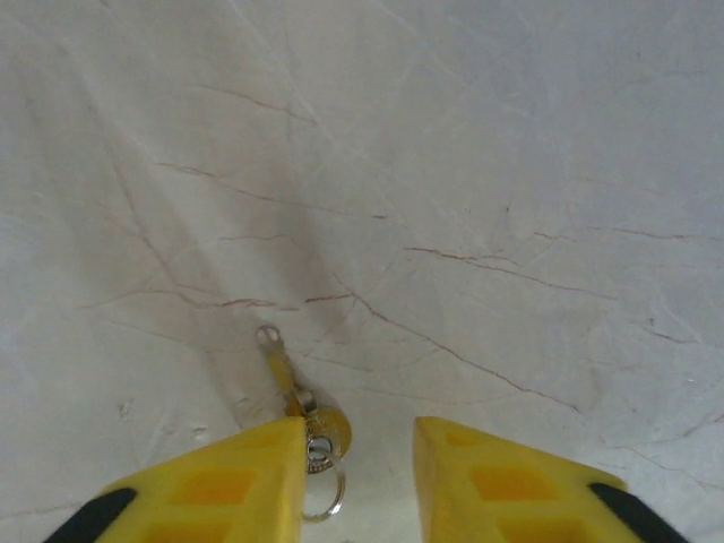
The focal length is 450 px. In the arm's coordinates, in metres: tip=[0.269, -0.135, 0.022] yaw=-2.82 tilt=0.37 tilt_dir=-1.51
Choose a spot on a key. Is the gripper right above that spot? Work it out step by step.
Key: pixel (284, 378)
Going straight down, the gripper lands at: (356, 426)
Gap right in the image ≈ -0.016 m
Gap up in the image ≈ 0.013 m
Image right, in the arm's axes = (cos(yaw), sin(yaw)) = (cos(-2.82), sin(-2.82)) = (-0.949, -0.316)
Image up, in the arm's axes = (-sin(yaw), cos(yaw)) = (0.316, -0.949)
Move = gap right × image right + gap up × image up = -0.016 × (-0.949, -0.316) + 0.013 × (0.316, -0.949) = (0.019, -0.007) m
Goal = tip + move = (0.269, -0.135) + (0.019, -0.007) = (0.288, -0.142) m
Length of the move = √(0.019² + (-0.007)²) = 0.02025 m
Lined up (within 0.02 m)? 0.02025 ≥ 0.02, so no
